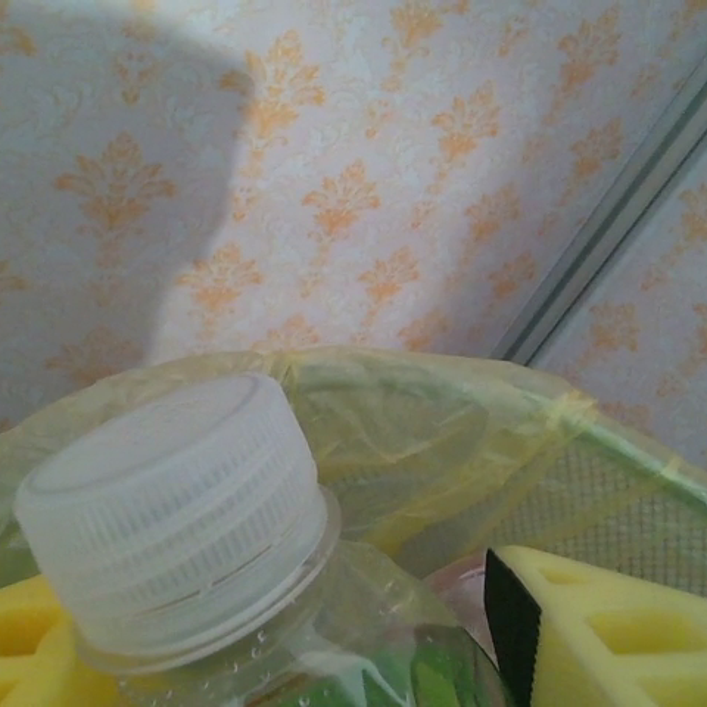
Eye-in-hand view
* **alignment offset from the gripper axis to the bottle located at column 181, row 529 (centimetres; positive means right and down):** (-1.5, -3.1)
